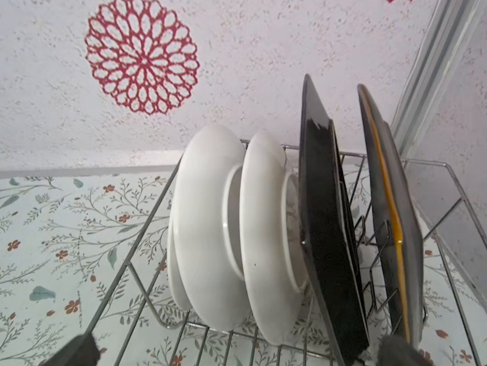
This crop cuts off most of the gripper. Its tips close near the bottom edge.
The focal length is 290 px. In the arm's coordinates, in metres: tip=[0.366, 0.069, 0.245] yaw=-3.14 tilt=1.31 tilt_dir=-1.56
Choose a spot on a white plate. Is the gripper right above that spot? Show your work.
White plate: pixel (205, 200)
Where the gripper would land: below the picture
Gap right in the picture ≈ -0.028 m
Gap up in the picture ≈ 0.139 m
Picture right, in the arm's axes = (cos(yaw), sin(yaw)) = (cos(-3.14), sin(-3.14)) = (-1.000, -0.002)
Picture up, in the arm's axes = (-sin(yaw), cos(yaw)) = (0.002, -1.000)
Move = gap right × picture right + gap up × picture up = -0.028 × (-1.000, -0.002) + 0.139 × (0.002, -1.000) = (0.028, -0.139) m
Target = tip + move = (0.366, 0.069) + (0.028, -0.139) = (0.394, -0.070) m
Distance to move = √(0.028² + (-0.139)²) = 0.142 m
Lined up (within 0.02 m)? 0.142 ≥ 0.02, so no
